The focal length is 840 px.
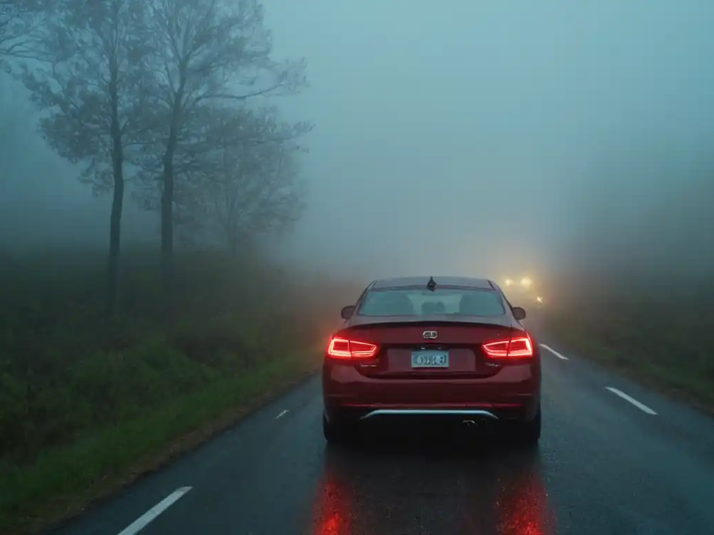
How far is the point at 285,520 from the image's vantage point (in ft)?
18.6

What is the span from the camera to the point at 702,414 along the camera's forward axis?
1014 cm

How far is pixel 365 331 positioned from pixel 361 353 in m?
0.21

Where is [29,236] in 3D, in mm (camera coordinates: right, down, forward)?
(-18068, -1713, 46820)

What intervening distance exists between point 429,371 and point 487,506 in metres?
1.75

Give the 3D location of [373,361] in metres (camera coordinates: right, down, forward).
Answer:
(0.15, 0.86, 7.59)

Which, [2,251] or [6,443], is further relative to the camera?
[2,251]

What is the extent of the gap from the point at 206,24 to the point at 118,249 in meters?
6.55

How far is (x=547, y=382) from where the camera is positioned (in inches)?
518

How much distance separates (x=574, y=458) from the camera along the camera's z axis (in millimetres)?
7541

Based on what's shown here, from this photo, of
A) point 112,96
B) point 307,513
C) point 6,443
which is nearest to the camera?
point 307,513

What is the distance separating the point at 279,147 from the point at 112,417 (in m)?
15.3

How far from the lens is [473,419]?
296 inches

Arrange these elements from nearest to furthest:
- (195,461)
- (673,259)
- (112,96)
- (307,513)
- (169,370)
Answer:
(307,513) → (195,461) → (169,370) → (112,96) → (673,259)

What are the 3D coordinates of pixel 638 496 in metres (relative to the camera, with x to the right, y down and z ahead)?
(2.10, 1.71, 6.17)

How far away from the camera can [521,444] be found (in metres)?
8.18

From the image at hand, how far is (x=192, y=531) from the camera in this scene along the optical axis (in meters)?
5.49

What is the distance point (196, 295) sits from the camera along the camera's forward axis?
29025 millimetres

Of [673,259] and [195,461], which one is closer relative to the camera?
[195,461]

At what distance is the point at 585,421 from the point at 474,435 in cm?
149

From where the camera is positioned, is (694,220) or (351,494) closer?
(351,494)

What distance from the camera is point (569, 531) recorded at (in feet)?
17.4

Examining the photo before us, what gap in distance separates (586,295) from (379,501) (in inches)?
1468
